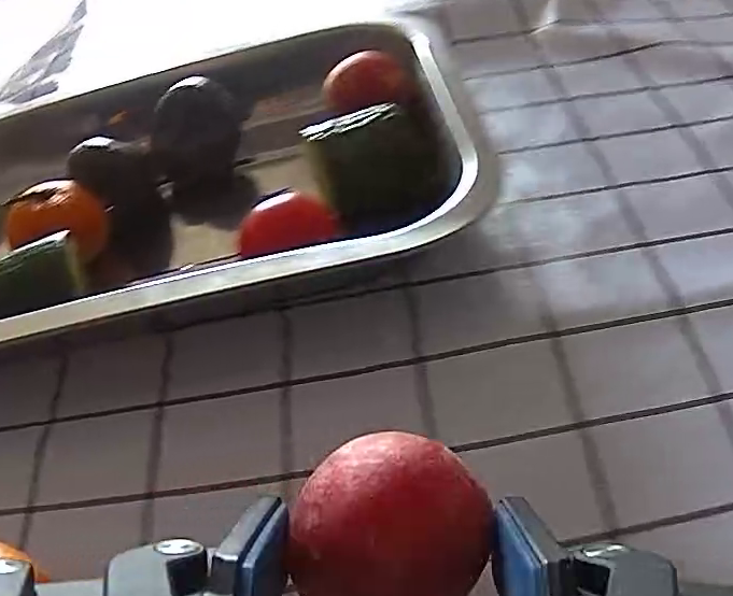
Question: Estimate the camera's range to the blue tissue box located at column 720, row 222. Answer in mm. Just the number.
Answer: not in the image

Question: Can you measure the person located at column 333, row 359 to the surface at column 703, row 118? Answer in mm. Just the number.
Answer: person not visible

